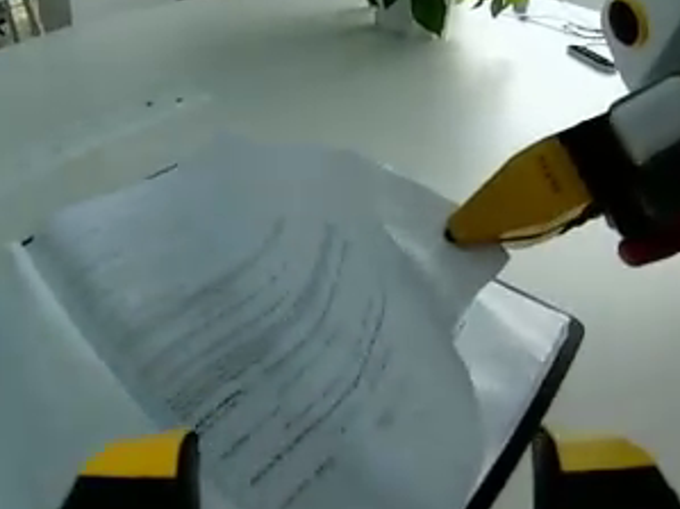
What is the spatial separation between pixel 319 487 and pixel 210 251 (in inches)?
6.29

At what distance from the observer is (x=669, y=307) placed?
0.881 ft

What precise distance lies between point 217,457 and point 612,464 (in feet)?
0.501

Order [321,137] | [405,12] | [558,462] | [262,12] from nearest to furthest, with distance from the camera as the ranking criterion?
1. [558,462]
2. [321,137]
3. [405,12]
4. [262,12]

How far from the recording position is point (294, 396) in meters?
0.209

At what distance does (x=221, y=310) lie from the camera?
9.73 inches

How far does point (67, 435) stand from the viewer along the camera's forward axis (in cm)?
18.1

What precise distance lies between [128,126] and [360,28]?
502 mm

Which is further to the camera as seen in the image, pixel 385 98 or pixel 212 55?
pixel 212 55

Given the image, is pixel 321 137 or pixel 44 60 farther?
pixel 44 60

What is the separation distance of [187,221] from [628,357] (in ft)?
0.945

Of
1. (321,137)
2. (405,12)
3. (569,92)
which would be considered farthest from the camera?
(405,12)

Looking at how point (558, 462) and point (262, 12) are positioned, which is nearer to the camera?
point (558, 462)

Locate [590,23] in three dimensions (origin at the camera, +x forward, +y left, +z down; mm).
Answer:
(1154, -735, -671)

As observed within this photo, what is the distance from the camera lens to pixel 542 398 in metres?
0.218

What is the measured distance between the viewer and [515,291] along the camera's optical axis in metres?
0.283

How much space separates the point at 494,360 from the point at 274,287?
123 mm

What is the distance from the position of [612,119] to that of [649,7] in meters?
0.081

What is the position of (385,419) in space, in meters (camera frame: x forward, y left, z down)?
(0.201, -0.019, 0.072)

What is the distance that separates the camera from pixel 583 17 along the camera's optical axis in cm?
122.5

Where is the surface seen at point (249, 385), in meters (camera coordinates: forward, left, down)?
(0.212, 0.042, 0.060)

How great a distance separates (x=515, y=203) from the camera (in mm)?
151

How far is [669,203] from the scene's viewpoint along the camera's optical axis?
0.136 m
